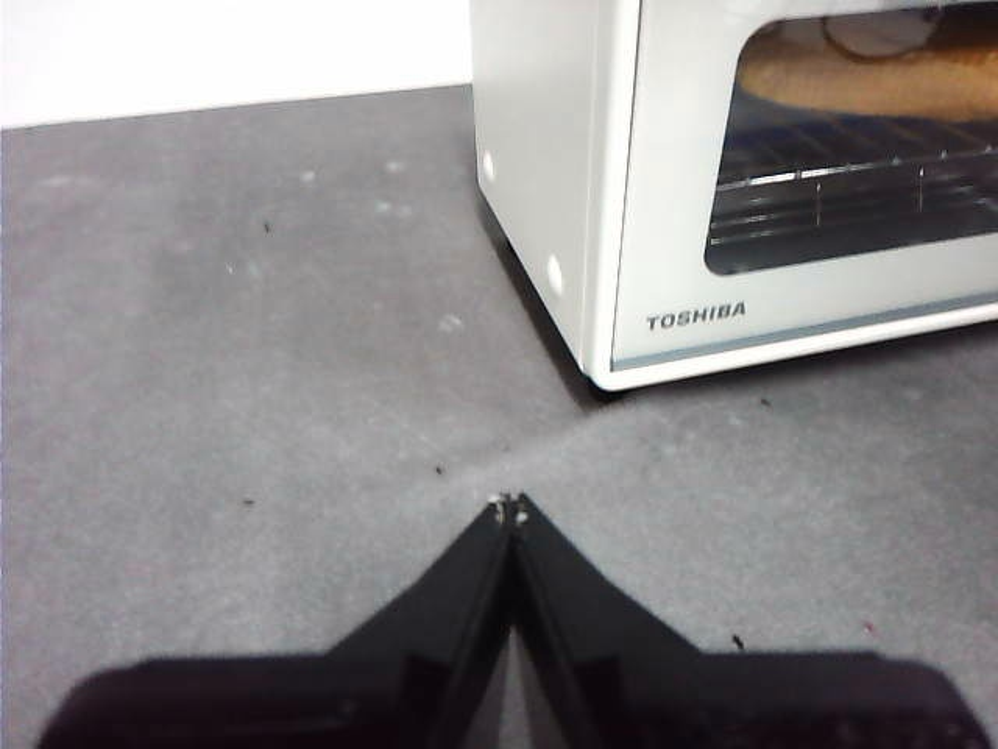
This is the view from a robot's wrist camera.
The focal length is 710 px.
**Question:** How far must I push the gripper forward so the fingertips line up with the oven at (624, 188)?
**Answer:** 12.5 cm.

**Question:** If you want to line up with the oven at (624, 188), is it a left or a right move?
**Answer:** Right.

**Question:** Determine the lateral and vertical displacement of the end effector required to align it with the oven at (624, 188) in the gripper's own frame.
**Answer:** Right by 3.5 cm; up by 4.8 cm.

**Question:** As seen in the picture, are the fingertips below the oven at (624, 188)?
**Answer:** Yes.

